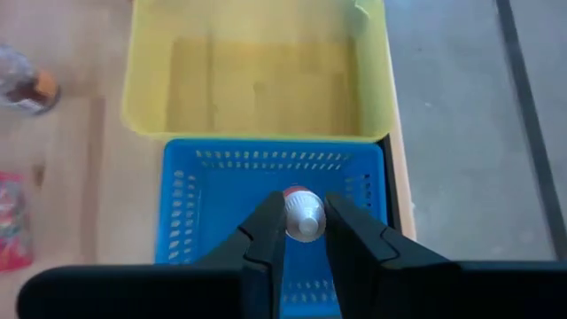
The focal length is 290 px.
depth from camera for the blue tray at 185,204
Answer:
The camera is 21.3 cm from the blue tray at 185,204.
camera to the spot at pixel 40,54 distance pls
Answer:
It's 25.4 cm away.
Is it the case that the small bottle at 304,217 lies farther from the camera than the spot at pixel 167,268?
Answer:
Yes
What is the distance between the camera and the spot at pixel 438,67?
Answer:
It's roughly 126.8 cm from the lens.
Which sits closer to the camera, the spot at pixel 516,231 or the spot at pixel 306,79, in this frame?
Answer:
The spot at pixel 306,79 is the nearer one.
What's nearer the camera in this picture, the spot at pixel 563,252 or the spot at pixel 42,244?
Answer:
The spot at pixel 42,244, I think.
